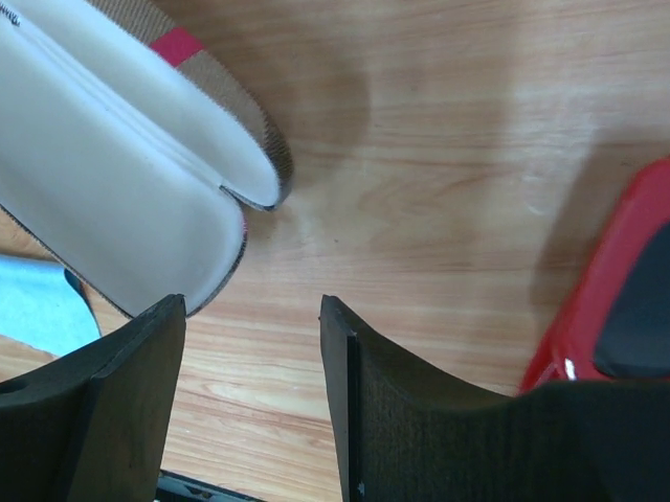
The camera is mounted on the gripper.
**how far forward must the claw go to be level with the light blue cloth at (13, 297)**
approx. 7.1 centimeters

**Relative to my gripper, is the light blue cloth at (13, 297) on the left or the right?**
left

